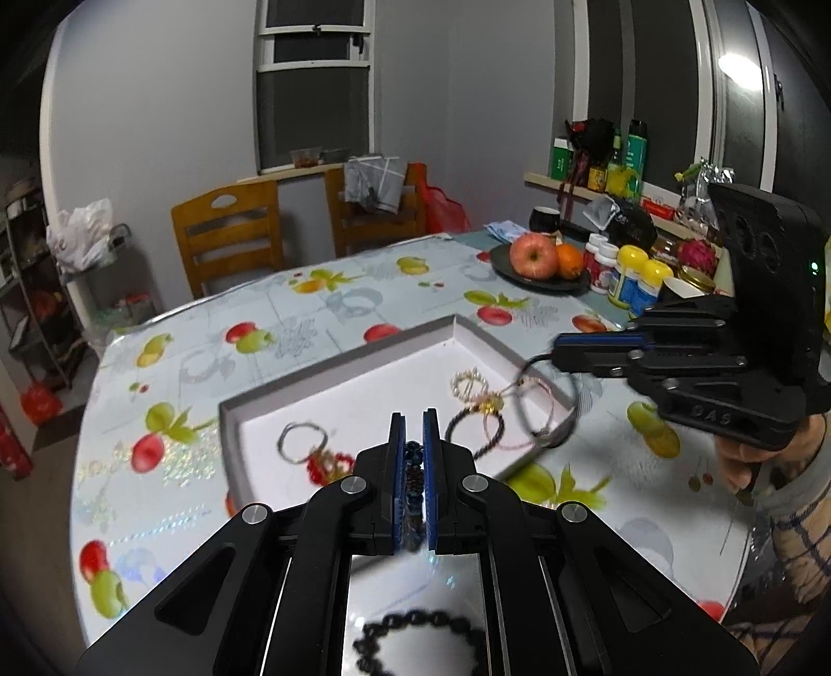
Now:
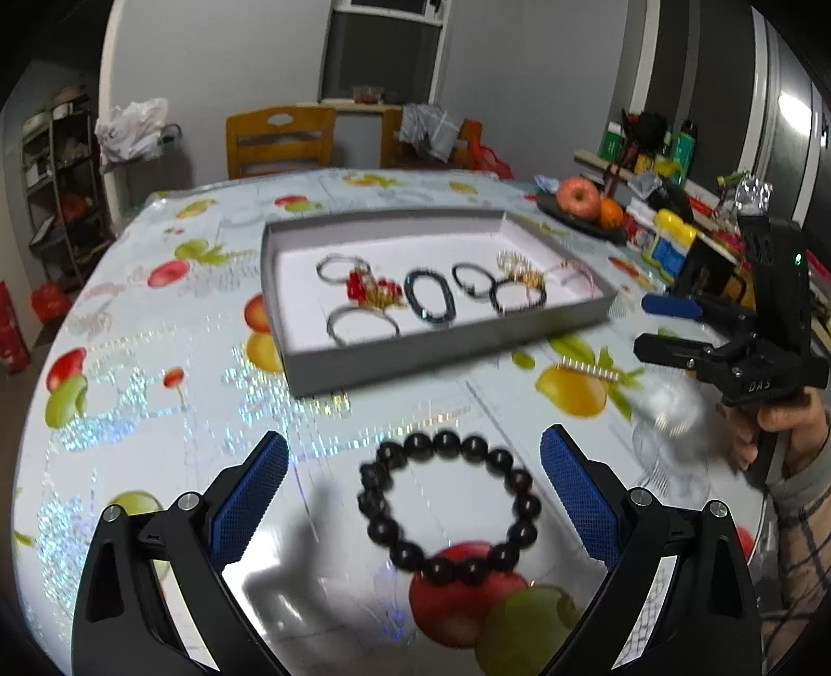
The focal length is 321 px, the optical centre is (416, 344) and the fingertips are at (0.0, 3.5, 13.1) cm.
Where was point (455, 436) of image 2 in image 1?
[421, 613]
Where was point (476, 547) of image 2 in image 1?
out of view
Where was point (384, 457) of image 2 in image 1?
[369, 635]
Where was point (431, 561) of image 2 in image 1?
out of view
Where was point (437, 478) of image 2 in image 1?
[410, 643]
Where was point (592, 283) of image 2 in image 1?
[550, 395]
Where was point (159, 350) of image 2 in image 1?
[167, 548]
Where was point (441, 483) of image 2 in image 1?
[415, 645]
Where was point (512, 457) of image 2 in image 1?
[469, 623]
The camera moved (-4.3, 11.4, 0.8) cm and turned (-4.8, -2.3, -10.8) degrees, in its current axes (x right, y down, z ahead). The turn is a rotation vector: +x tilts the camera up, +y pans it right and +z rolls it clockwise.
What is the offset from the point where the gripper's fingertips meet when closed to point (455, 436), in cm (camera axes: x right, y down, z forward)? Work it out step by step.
Same point in image 1: (421, 613)
Lens distortion: too large to triangulate
Depth by eye ~ 16.1 cm
Right of the camera ~ 2.0 cm
Down from the camera ~ 4.8 cm
From the fingertips = (right, down, depth) - fingertips = (2.0, 4.8, 16.1) - (0.0, 3.5, 13.1) = (2.0, 1.3, 3.0) cm
Between the fingers? no
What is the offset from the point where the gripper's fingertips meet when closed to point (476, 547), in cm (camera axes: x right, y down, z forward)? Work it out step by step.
Same point in image 1: out of view, so can't triangulate
Depth by eye ~ 12.6 cm
Right of the camera ~ 2.8 cm
Down from the camera ~ 9.5 cm
From the fingertips = (right, down, depth) - fingertips = (2.8, 9.5, 12.6) - (0.0, 3.5, 13.1) = (2.8, 6.0, -0.5) cm
Between the fingers? no
